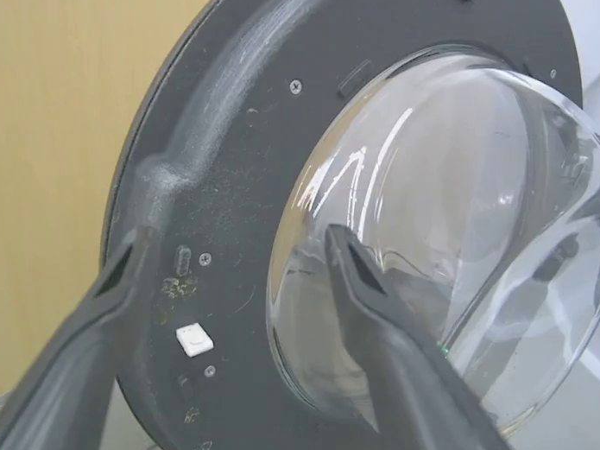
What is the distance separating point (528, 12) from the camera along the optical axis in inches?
12.32

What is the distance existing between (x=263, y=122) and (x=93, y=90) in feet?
1.981

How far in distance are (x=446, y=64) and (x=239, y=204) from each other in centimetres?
15.1

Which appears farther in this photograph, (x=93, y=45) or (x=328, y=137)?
(x=93, y=45)

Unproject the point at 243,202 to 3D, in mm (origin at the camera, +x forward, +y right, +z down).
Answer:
(228, -31, -12)

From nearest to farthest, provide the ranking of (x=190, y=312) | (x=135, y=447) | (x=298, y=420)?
(x=190, y=312) → (x=298, y=420) → (x=135, y=447)

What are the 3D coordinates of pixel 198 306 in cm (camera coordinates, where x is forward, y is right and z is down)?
(23.1, -5.7, 4.5)

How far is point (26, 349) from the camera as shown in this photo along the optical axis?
0.709 meters

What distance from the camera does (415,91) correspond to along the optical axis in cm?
24.9

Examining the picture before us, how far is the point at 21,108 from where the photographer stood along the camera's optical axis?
604 mm

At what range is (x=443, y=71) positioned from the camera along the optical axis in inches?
10.07

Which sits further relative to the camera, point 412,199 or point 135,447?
point 135,447

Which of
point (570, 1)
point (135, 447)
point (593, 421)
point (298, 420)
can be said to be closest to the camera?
point (298, 420)

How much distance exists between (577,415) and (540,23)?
488 mm

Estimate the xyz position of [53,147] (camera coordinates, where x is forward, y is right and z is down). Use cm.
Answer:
(65.8, -41.1, -12.9)

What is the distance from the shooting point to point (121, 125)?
2.440ft

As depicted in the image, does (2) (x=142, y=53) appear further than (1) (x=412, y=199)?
Yes

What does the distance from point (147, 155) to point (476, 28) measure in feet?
0.757

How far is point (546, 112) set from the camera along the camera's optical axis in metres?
0.270

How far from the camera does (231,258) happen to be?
0.770 feet

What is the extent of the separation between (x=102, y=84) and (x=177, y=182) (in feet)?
1.987

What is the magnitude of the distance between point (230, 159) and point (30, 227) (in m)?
0.611

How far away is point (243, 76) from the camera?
0.687 feet
